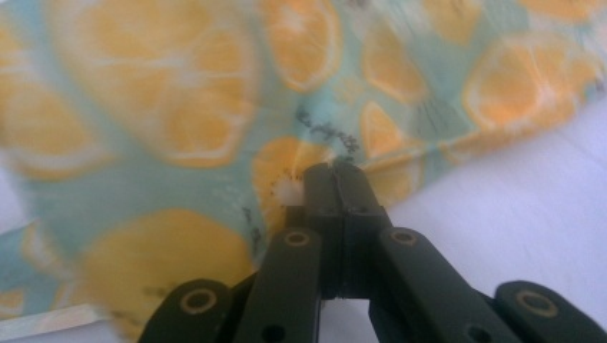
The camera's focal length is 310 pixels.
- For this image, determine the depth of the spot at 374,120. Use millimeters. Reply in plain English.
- In camera coordinates, the spot at 374,120 has a depth of 140 mm.
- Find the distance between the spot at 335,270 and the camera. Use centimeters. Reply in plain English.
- The distance between the lens and the spot at 335,270 is 8.0 cm.
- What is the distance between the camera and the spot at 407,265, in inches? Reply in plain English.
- Seen from the camera, the spot at 407,265 lies at a depth of 2.4 in.
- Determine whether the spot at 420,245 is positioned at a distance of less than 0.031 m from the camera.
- No.
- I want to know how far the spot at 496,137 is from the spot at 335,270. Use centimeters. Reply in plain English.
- Straight-line distance, the spot at 496,137 to the spot at 335,270: 12.4 cm.
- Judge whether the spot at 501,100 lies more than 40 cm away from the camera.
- No.
